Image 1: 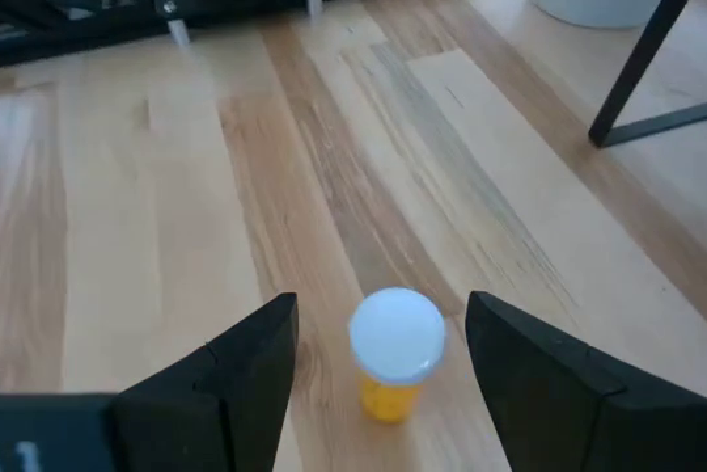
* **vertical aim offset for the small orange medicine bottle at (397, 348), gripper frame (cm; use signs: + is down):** +1.1
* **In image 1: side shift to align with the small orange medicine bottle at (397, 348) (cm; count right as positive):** +0.4
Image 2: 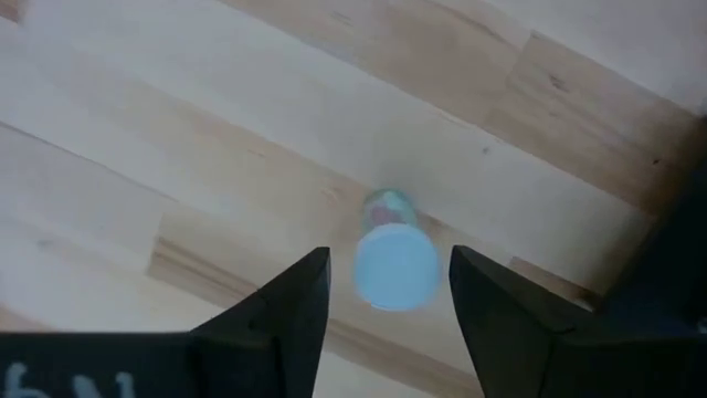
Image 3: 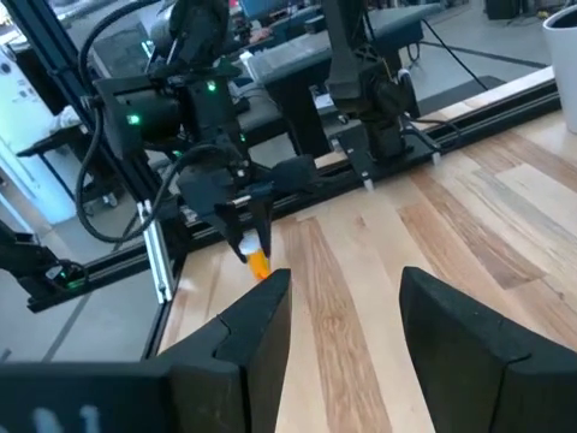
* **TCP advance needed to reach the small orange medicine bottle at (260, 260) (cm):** 31.5
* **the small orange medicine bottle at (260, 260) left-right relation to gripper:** left
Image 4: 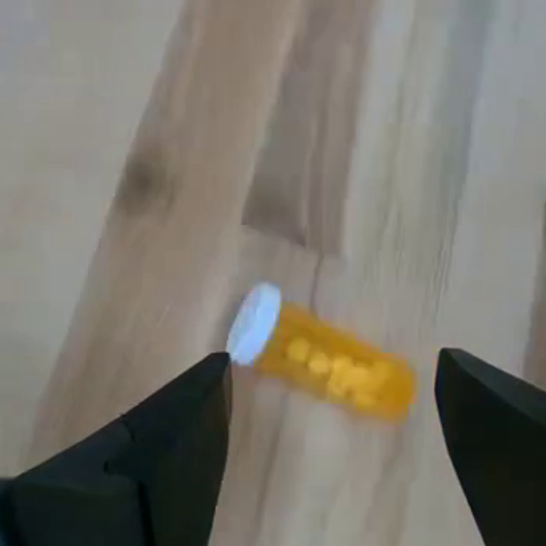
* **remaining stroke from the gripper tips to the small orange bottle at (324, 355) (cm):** 6.7
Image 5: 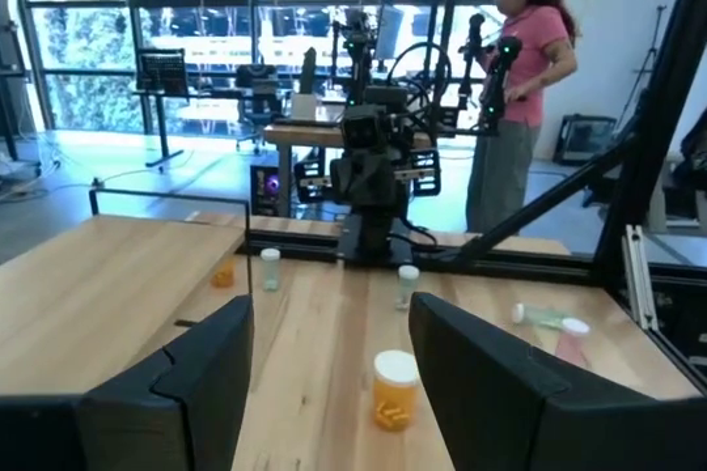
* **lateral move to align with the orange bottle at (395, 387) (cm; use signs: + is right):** +8.3
